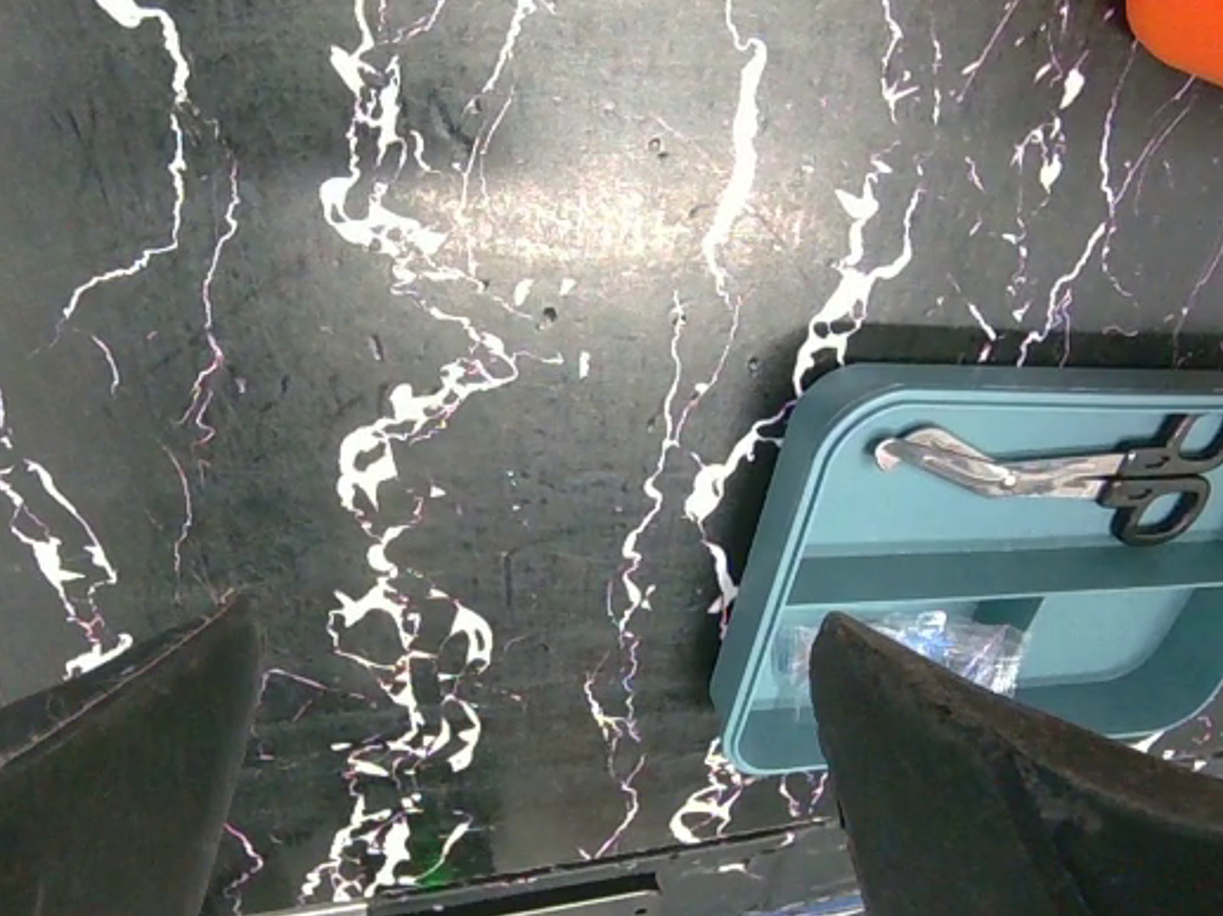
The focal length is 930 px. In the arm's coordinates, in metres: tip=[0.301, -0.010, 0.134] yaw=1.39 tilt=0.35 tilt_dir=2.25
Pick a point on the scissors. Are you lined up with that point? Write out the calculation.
Scissors: pixel (1122, 481)
Going straight down, the gripper lands at: (432, 325)
Gap right in the image ~ 0.234 m
Gap up in the image ~ -0.075 m
Image right, in the arm's axes = (cos(yaw), sin(yaw)) = (cos(1.39), sin(1.39)) = (0.180, 0.984)
Image up, in the arm's axes = (-sin(yaw), cos(yaw)) = (-0.984, 0.180)
Move = gap right * image right + gap up * image up = 0.234 * (0.180, 0.984) + (-0.075) * (-0.984, 0.180) = (0.116, 0.217) m
Goal = tip + move = (0.301, -0.010) + (0.116, 0.217) = (0.417, 0.207) m
Distance to move = sqrt(0.116**2 + 0.217**2) = 0.246 m
Lined up (within 0.02 m)? 0.246 >= 0.02, so no
